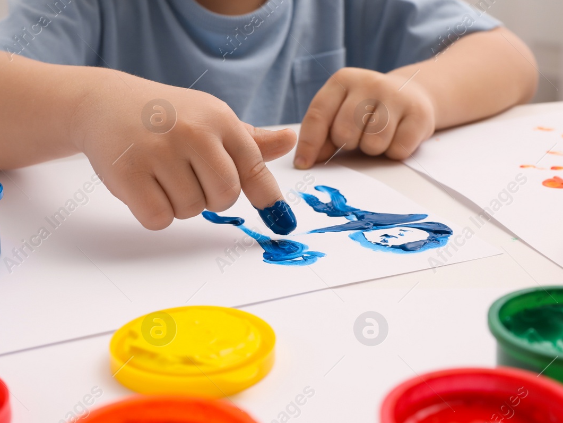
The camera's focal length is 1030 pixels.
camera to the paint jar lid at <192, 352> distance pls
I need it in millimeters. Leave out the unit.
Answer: 349
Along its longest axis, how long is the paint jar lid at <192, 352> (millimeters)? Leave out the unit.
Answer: 55
